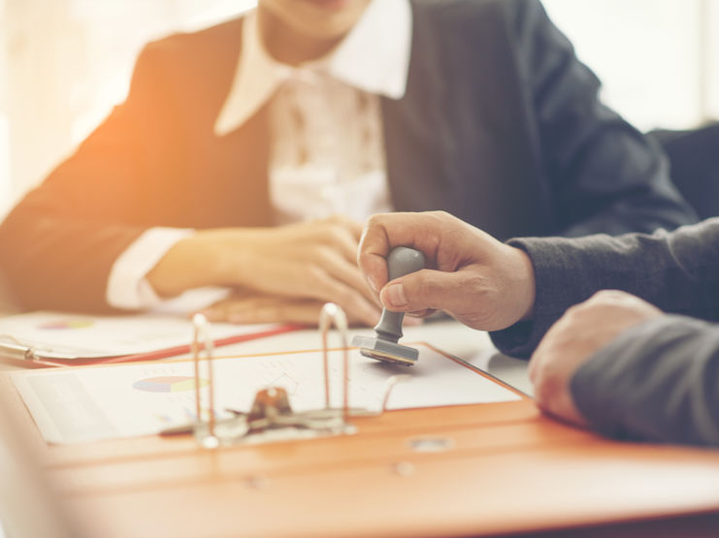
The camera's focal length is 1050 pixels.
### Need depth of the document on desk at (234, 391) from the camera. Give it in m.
0.591 m

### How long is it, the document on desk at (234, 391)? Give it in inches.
11.0 in

